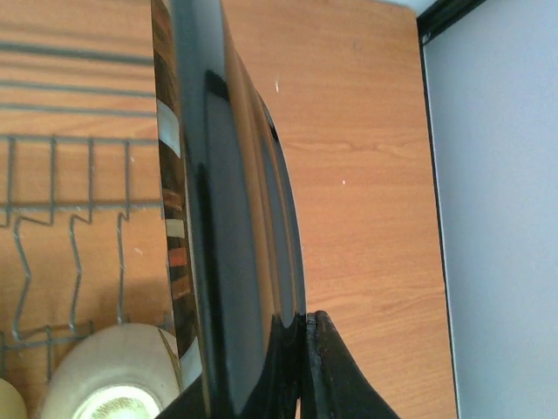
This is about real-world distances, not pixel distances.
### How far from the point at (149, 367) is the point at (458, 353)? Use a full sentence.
The vector from the point at (458, 353) to the point at (149, 367) has a length of 42.0 centimeters.

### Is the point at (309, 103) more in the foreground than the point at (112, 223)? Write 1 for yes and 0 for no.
0

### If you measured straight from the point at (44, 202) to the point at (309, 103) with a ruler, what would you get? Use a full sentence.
The real-world distance between the point at (44, 202) and the point at (309, 103) is approximately 28.2 centimeters.

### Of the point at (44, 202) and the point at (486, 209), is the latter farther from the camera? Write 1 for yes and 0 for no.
1

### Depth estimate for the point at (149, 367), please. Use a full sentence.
In camera coordinates, the point at (149, 367) has a depth of 24.7 centimeters.

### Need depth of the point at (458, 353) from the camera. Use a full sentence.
Relative to the camera, the point at (458, 353) sits at a depth of 47.1 centimeters.

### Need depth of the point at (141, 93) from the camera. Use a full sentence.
The picture puts the point at (141, 93) at a depth of 32.9 centimeters.

